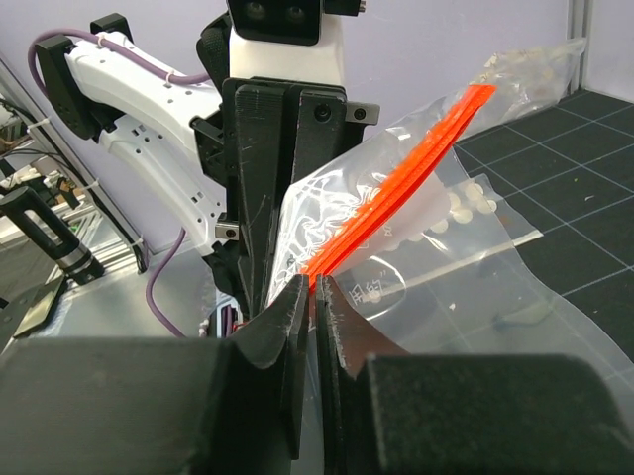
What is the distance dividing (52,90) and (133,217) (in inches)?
16.69

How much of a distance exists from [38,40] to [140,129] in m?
0.12

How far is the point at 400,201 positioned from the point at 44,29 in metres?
0.72

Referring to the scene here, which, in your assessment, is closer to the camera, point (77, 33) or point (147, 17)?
point (77, 33)

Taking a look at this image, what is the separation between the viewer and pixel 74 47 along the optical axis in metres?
0.38

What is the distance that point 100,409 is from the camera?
31 mm

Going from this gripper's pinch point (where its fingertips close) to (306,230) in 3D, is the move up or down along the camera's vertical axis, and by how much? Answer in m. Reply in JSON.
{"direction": "up", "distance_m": 0.021}

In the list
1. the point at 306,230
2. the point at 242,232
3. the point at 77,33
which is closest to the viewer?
the point at 306,230

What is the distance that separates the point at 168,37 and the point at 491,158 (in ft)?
2.00

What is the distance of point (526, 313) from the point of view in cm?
44.2

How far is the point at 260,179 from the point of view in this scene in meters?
0.18

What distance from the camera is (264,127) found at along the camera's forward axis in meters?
0.18

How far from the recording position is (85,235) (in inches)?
41.38

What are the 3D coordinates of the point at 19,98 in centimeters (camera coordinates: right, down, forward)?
(-49.6, -23.0, 63.6)

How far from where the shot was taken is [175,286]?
738 millimetres

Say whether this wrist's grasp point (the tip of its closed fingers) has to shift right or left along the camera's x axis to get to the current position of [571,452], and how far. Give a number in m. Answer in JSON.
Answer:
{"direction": "right", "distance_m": 0.022}

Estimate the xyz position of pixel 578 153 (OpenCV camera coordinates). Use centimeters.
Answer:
(43.8, -14.1, 64.8)

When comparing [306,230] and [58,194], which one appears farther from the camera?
[58,194]

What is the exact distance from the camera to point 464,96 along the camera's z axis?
0.15 meters

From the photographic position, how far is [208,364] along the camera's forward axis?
3.8 cm

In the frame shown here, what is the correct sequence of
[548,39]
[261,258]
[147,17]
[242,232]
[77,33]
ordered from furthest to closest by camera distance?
1. [548,39]
2. [147,17]
3. [77,33]
4. [242,232]
5. [261,258]

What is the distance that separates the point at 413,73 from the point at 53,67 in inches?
23.86

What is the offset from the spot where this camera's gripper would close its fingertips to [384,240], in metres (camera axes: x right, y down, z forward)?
(0.032, -0.016, 0.019)

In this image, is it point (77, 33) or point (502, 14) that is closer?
point (77, 33)

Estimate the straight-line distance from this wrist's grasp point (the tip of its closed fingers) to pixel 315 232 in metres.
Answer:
0.02

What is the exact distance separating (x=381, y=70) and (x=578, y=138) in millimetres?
373

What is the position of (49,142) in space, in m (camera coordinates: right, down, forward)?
(-0.480, -0.168, 0.683)
